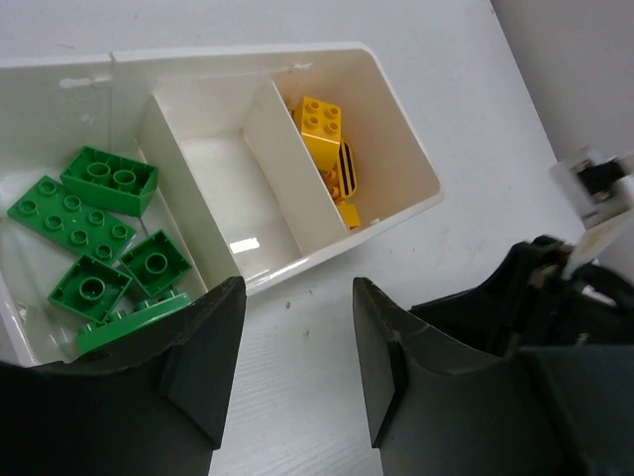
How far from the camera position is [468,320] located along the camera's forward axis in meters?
0.255

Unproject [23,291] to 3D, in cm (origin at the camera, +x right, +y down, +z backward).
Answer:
(-17.0, 2.7, -22.0)

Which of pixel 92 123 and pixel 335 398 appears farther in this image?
pixel 335 398

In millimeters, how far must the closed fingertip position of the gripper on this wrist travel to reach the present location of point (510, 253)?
138

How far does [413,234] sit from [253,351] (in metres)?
0.212

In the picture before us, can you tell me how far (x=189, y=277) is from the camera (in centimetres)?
26.6

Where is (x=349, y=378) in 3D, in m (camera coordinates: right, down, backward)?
(0.024, 0.109, -0.314)

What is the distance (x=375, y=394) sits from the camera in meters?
0.100

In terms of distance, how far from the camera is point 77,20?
289 millimetres

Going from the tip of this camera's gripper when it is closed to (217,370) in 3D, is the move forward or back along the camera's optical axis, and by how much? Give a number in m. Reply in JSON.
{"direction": "back", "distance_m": 0.042}

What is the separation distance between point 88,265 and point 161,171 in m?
0.075

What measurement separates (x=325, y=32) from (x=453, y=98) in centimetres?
20.7

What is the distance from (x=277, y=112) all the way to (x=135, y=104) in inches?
3.79

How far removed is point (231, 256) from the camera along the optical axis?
0.221m

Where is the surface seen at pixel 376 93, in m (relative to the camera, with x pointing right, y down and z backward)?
(0.047, -0.122, -0.314)

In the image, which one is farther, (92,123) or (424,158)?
(424,158)

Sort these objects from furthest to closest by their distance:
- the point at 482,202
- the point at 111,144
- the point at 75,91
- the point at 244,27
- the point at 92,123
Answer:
the point at 482,202 > the point at 244,27 > the point at 111,144 > the point at 92,123 > the point at 75,91

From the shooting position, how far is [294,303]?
309 mm

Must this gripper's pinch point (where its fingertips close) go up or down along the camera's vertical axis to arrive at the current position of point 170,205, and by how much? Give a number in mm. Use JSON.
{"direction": "up", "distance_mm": 42}

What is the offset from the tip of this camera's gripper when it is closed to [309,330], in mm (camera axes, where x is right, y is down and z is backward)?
(-2, 53, -159)

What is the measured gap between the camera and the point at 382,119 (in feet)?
1.042

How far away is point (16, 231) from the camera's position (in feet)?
0.742

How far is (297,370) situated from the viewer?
11.55 inches

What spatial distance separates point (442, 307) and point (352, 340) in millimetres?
89

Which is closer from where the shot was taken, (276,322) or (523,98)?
(276,322)

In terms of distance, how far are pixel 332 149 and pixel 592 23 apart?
0.618 meters

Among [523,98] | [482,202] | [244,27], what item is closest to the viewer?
[244,27]
